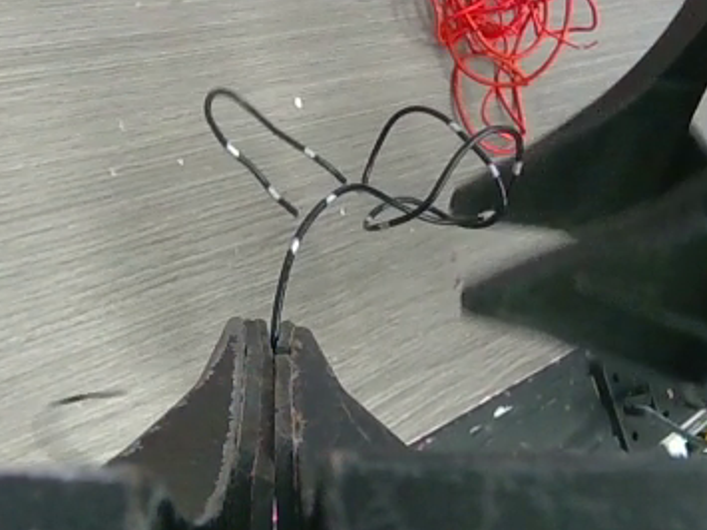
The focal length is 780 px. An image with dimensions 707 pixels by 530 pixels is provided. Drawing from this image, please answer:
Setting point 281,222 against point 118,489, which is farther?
point 281,222

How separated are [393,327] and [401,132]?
0.113 metres

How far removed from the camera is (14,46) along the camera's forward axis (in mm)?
319

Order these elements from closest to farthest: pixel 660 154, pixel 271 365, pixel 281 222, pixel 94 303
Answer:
pixel 271 365
pixel 660 154
pixel 94 303
pixel 281 222

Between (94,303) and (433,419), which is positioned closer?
(94,303)

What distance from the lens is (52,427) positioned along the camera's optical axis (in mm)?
305

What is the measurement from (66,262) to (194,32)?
13.3cm

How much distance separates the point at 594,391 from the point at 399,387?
166 millimetres

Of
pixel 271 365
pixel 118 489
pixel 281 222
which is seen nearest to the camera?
pixel 118 489

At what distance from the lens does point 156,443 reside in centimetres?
8.7

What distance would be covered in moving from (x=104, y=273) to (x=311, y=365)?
234mm

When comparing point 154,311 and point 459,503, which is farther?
point 154,311

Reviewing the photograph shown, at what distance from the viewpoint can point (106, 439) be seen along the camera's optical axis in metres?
0.317

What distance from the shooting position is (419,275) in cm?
44.1

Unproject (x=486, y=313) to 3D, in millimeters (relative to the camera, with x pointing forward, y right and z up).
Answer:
(257, 43, -16)

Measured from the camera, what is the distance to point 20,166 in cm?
31.3

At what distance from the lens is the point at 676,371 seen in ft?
0.842

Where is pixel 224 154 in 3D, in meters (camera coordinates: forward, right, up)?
(0.376, -0.063, 0.054)

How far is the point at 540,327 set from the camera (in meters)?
0.258

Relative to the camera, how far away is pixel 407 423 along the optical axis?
418mm

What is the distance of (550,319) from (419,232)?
19.7 centimetres

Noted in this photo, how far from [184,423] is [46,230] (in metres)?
0.249

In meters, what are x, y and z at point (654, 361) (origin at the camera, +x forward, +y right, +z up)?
(0.256, 0.095, -0.031)
